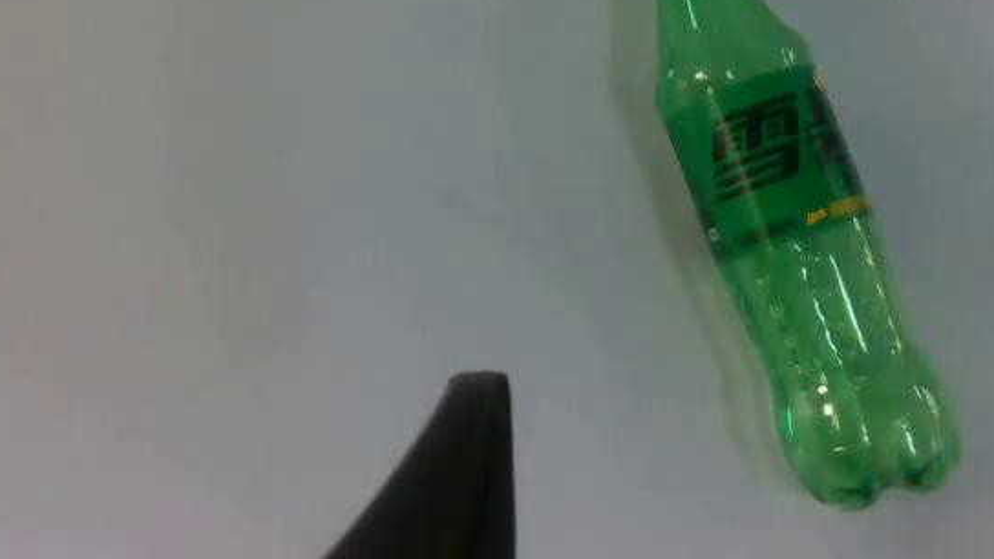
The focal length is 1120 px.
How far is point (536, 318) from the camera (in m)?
0.420
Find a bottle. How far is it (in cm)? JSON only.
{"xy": [861, 413], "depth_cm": 39.8}
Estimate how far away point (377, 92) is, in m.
0.427
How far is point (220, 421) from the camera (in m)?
0.382
